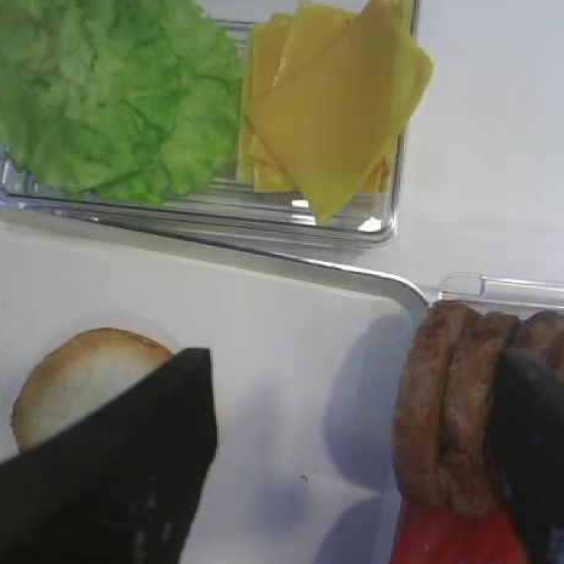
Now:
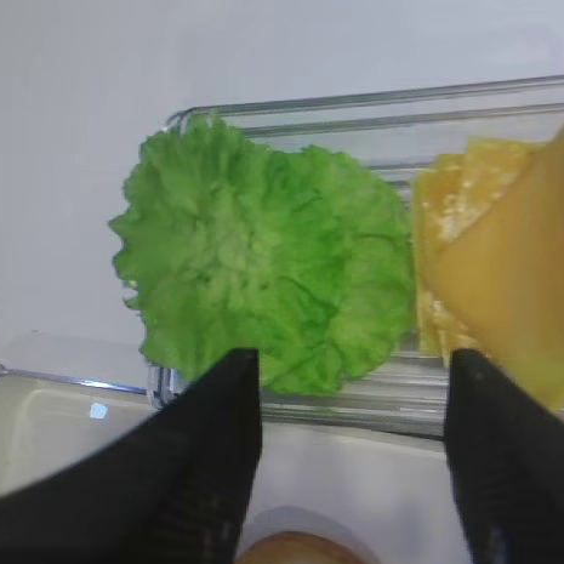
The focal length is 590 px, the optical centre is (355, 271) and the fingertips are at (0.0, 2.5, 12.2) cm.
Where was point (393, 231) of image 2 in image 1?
[227, 75]
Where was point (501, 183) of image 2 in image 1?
[319, 43]
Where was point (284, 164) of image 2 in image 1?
[134, 2]
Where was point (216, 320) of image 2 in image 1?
[51, 122]
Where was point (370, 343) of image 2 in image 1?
[195, 168]
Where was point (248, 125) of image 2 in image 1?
out of view
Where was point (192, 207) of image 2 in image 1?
[36, 14]
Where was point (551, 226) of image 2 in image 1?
[349, 77]
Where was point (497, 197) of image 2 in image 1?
[314, 54]
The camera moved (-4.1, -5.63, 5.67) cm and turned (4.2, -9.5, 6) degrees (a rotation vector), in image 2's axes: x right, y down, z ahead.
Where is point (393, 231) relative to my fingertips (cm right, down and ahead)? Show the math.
In image 1: (227, 75)
Lens distortion: small
With the camera's turn undone = (227, 75) rotated by (-4.2, 9.5, -6) degrees = (312, 135)
Shift in y = 135 - 231 = -96 px
Pixels from centre = 135 - 271 = -136 px
Depth = (focal length * move down - pixels from centre * move ahead) / shift = (590 * (-5.63) - (-136) * 5.67) / (-96) = (-3321.7 - (-771.12)) / (-96) = -2550.58 / (-96) = 26.6 cm
Right of the camera = (x - centre x) * depth / focal length = (393 - 355) * 26.6 / 590 = 1.7 cm
Down from the camera = (y - centre y) * depth / focal length = (231 - 271) * 26.6 / 590 = -1.8 cm
Offset = (right, down, depth) - fingertips = (1.7, -1.8, 26.6) - (0.0, 2.5, 12.2) = (1.7, -4.3, 14.4) cm
Between the fingers? no
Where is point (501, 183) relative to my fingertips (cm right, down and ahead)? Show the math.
In image 1: (319, 43)
Lens distortion: small
With the camera's turn undone = (319, 43) rotated by (-4.2, 9.5, -6) degrees = (396, 91)
Shift in x = 396 - 501 = -105 px
Pixels from centre = 396 - 355 = 41 px
Depth = (focal length * move right - pixels from centre * move ahead) / shift = (590 * (-4.1) - 41 * 5.67) / (-105) = (-2419 - 232.47) / (-105) = -2651.47 / (-105) = 25.3 cm
Right of the camera = (x - centre x) * depth / focal length = (501 - 355) * 25.3 / 590 = 6.3 cm
Down from the camera = (y - centre y) * depth / focal length = (183 - 271) * 25.3 / 590 = -3.8 cm
Offset = (right, down, depth) - fingertips = (6.3, -3.8, 25.3) - (0.0, 2.5, 12.2) = (6.3, -6.3, 13.1) cm
Between the fingers? no
